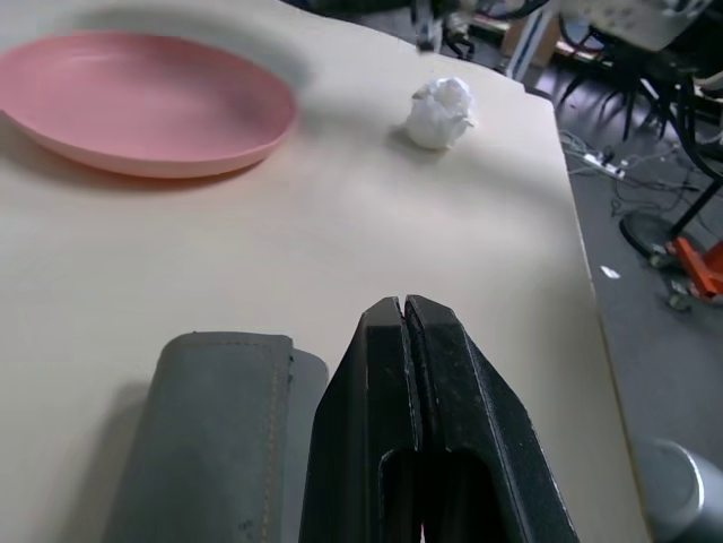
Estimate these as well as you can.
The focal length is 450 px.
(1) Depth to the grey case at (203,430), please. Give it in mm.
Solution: roughly 145 mm
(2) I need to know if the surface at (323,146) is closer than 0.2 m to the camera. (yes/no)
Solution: no
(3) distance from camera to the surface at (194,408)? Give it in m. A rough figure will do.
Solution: roughly 0.15 m
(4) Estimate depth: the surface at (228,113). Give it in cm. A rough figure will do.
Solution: roughly 35 cm
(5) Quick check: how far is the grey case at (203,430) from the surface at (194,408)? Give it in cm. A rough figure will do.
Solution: roughly 1 cm
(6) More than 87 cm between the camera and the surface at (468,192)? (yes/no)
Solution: no
